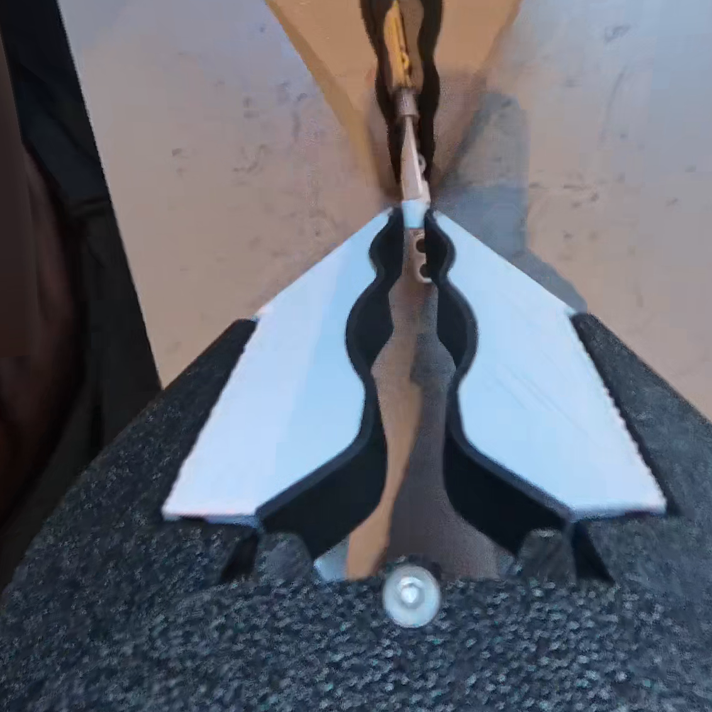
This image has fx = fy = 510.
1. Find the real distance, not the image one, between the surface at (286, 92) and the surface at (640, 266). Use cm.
13.2
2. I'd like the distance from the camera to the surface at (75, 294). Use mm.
295
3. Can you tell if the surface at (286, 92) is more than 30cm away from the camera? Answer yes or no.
No
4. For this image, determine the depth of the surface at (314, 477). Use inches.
2.8
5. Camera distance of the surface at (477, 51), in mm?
116
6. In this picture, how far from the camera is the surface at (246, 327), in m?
0.097
